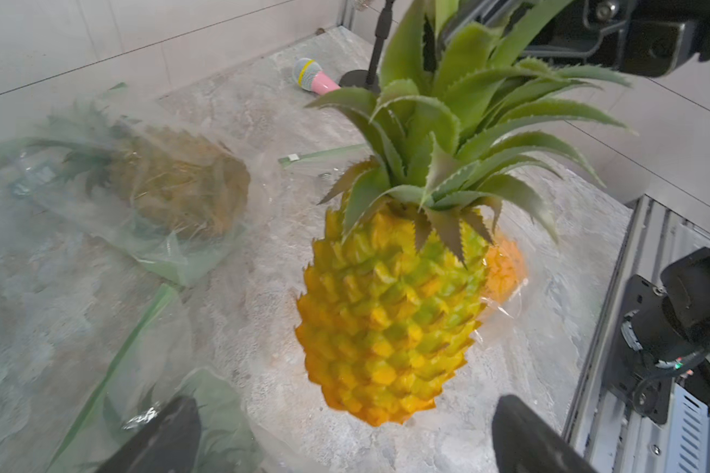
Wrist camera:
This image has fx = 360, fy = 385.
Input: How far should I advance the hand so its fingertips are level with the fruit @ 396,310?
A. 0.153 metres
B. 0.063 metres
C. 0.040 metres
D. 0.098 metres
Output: B. 0.063 metres
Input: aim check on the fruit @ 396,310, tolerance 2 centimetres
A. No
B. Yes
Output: A. No
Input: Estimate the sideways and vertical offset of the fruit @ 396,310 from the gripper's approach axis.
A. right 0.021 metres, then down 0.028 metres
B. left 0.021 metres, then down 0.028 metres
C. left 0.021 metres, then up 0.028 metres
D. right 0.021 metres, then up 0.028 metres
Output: A. right 0.021 metres, then down 0.028 metres
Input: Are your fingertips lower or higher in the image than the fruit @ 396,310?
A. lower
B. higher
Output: A. lower
